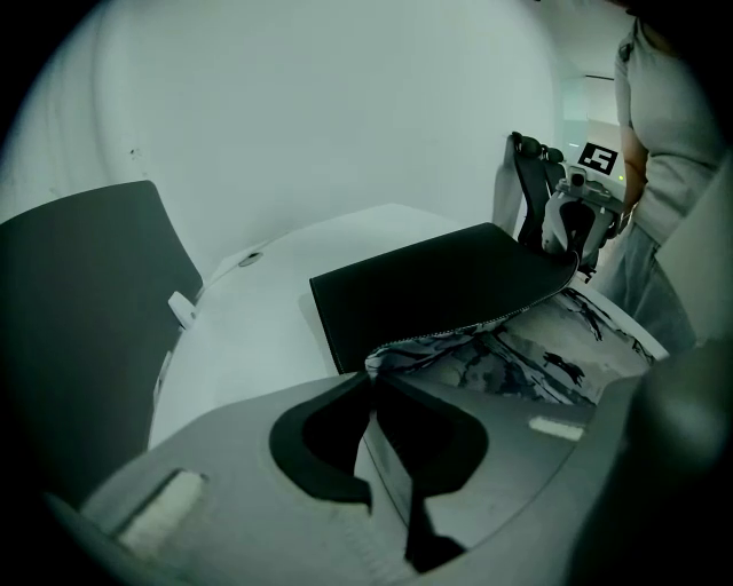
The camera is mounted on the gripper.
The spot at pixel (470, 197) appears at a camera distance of 33 inches.
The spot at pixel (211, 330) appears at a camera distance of 8 inches.
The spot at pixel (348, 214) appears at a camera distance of 21 inches.
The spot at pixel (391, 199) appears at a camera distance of 25 inches.
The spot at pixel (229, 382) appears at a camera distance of 5 inches.
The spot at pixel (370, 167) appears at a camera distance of 22 inches.
